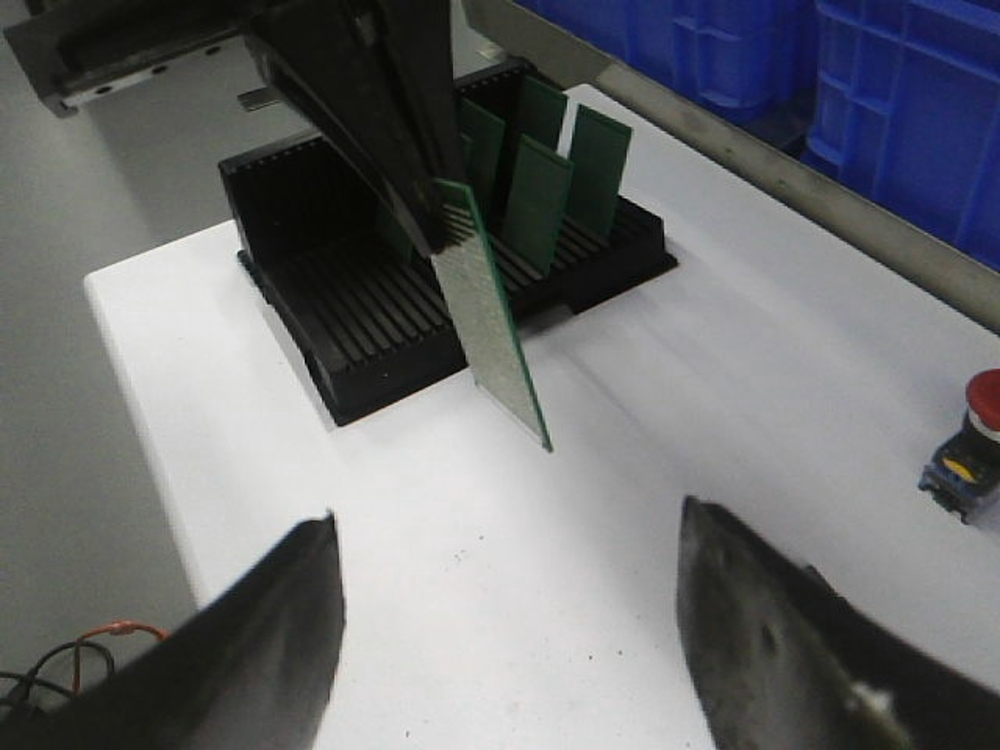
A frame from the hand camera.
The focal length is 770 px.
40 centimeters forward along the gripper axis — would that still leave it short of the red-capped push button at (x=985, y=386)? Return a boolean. false
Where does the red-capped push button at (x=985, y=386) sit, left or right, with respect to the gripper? Confirmed: right.
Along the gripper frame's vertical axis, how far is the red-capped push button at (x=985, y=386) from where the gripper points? Shift 7.0 centimeters down.
